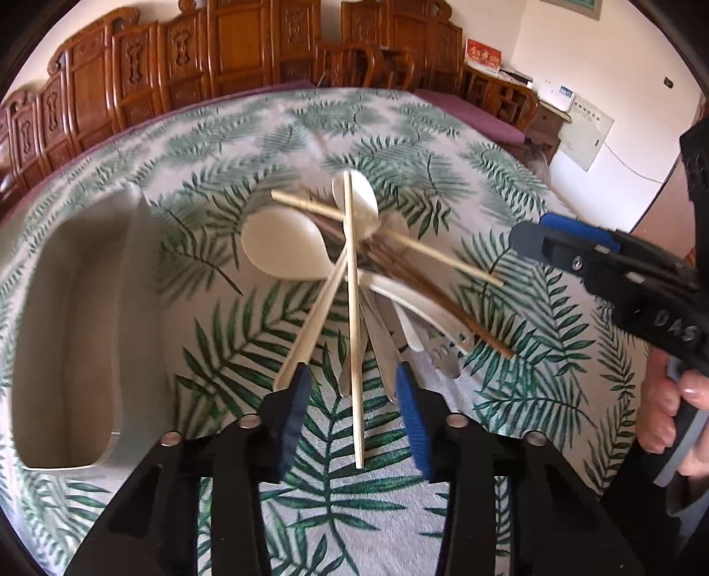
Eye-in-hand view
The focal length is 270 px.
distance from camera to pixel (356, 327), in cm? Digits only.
14.9
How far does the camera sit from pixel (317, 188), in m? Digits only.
0.241
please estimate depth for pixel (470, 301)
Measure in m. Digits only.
0.187
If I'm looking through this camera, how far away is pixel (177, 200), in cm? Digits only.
21.9
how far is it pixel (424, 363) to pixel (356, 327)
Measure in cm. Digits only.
4.7
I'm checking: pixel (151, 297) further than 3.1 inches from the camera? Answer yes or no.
Yes.
